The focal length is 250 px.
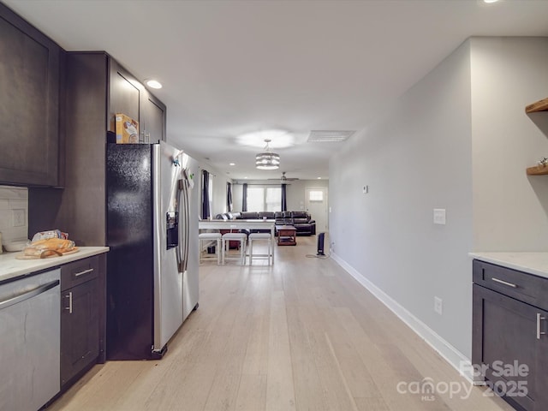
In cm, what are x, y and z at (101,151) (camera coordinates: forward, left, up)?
(202, 138, 43)

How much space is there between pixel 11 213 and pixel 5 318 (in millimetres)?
1014

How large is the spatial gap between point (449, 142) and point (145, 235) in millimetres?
2507

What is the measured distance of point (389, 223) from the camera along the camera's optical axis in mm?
3000

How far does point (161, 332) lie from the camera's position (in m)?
2.02

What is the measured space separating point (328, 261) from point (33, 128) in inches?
200

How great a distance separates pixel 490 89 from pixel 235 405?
107 inches

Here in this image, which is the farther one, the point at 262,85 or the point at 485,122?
the point at 262,85

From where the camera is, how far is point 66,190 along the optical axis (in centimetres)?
203

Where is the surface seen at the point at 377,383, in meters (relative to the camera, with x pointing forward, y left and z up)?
(1.72, -0.70, -1.21)

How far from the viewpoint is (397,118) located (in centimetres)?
283

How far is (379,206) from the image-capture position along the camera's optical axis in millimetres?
3264

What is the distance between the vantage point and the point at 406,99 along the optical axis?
2660 millimetres

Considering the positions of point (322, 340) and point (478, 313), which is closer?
point (478, 313)

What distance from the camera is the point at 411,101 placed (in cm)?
257

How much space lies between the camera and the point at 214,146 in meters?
5.18

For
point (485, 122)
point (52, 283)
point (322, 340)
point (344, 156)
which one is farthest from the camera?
point (344, 156)

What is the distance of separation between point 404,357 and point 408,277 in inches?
32.3

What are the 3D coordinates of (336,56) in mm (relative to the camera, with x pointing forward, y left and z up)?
(2037, -507, 1203)

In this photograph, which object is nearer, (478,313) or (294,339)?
(478,313)

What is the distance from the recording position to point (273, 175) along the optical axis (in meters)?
10.7

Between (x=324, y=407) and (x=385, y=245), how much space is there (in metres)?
2.03

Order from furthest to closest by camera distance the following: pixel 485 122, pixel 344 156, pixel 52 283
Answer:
pixel 344 156
pixel 485 122
pixel 52 283
